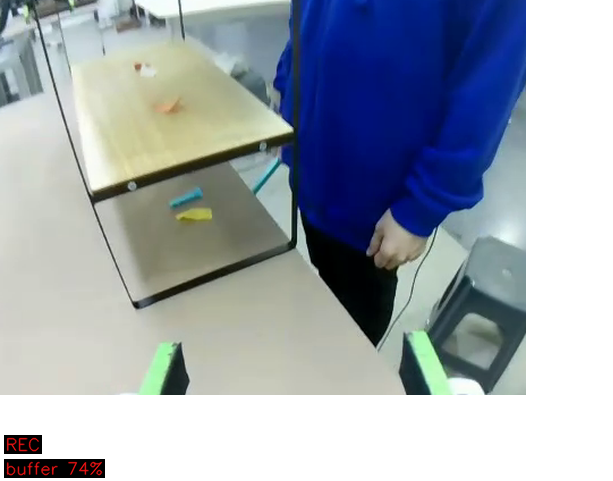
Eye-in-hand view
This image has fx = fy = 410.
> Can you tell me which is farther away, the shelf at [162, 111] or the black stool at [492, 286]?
the black stool
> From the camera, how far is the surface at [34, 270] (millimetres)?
481mm
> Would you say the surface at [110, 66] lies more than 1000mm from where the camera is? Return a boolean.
false
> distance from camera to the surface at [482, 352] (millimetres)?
1183mm
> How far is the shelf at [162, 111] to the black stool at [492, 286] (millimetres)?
983mm
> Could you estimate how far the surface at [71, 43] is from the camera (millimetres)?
3941mm
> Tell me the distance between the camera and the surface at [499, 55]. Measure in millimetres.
410mm
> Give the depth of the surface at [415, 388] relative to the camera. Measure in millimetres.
109mm
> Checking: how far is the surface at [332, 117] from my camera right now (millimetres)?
588mm
